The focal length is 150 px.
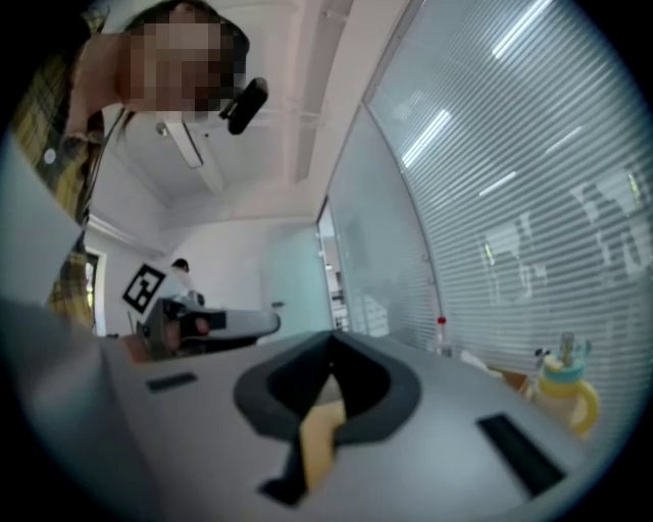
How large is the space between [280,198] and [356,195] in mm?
2263

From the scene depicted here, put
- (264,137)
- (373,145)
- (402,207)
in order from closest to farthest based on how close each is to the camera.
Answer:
1. (402,207)
2. (373,145)
3. (264,137)

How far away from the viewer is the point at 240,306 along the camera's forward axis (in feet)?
7.325

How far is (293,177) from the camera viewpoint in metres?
3.045

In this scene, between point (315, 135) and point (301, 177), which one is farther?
point (301, 177)

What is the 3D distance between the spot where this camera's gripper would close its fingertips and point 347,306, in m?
1.574

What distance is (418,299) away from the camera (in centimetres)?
65.7

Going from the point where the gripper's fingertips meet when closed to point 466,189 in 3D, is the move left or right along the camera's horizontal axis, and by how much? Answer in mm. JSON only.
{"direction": "right", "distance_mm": 475}

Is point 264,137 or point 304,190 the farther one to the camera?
point 304,190

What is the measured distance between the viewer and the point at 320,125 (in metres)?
1.883

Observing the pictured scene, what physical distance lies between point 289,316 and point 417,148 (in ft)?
8.376

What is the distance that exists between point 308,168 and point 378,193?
2615 millimetres

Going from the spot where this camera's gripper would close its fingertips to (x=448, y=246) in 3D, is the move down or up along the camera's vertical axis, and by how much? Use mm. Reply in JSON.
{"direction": "up", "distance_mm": 95}

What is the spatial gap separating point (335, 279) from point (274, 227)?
1467 millimetres

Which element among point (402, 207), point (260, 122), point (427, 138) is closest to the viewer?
point (427, 138)

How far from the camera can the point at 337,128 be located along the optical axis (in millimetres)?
1397

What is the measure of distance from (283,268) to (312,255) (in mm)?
573

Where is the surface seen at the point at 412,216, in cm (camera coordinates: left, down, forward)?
(-39.6, -19.3, 66.4)

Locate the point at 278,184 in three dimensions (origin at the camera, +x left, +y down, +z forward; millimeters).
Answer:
(1102, -1592, 3064)

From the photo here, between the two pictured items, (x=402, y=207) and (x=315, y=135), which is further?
(x=315, y=135)

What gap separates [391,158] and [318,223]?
2172 mm

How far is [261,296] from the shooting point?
2357 millimetres

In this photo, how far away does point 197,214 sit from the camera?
8.103ft

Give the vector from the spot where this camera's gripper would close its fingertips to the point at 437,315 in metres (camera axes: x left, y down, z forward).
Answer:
(-0.458, 0.190, 0.436)

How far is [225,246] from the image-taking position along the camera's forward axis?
2.444m

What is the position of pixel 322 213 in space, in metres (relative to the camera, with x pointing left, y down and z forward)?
(0.100, -0.735, 2.519)

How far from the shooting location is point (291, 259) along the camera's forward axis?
2642 millimetres
